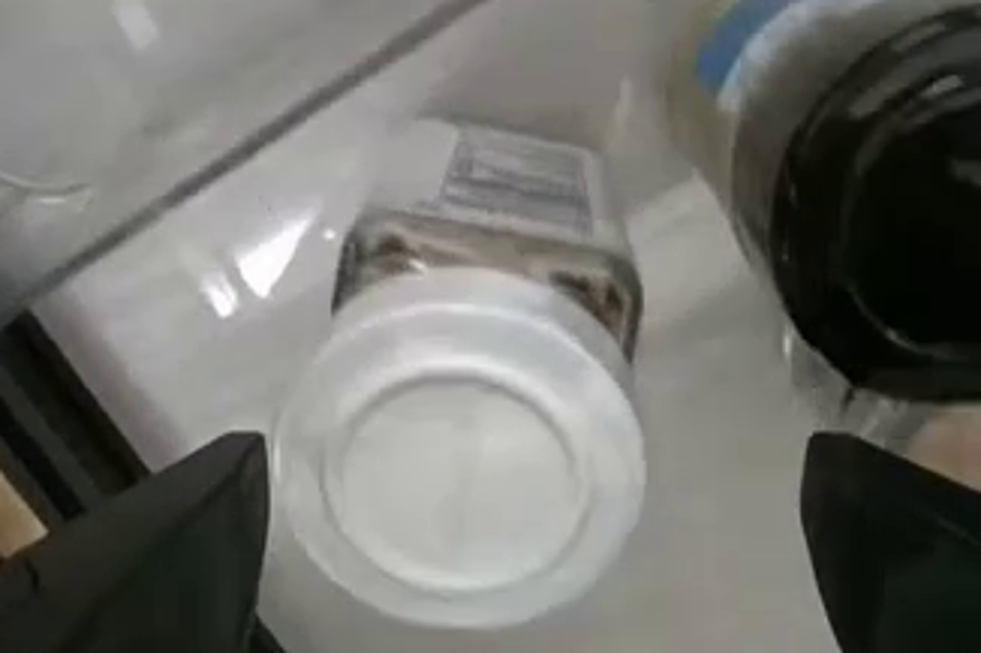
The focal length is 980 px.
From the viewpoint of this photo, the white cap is 4 inches away.
